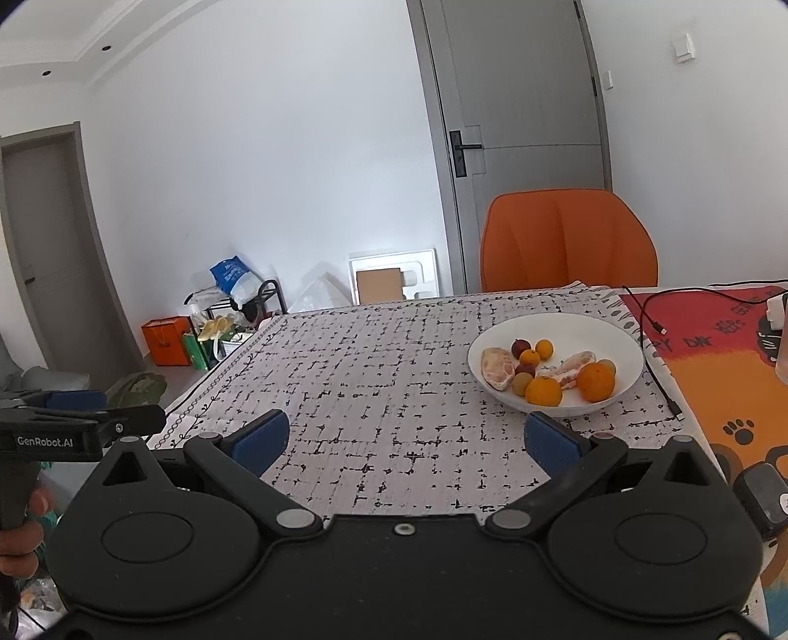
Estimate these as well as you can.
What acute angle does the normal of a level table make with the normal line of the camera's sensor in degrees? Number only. 67
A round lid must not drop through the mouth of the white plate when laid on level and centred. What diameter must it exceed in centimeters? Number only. 18.6
